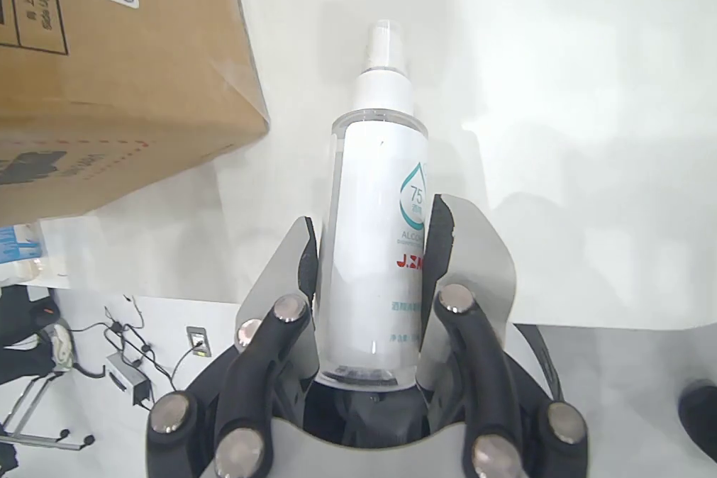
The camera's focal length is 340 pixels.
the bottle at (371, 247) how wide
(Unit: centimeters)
3.3 cm

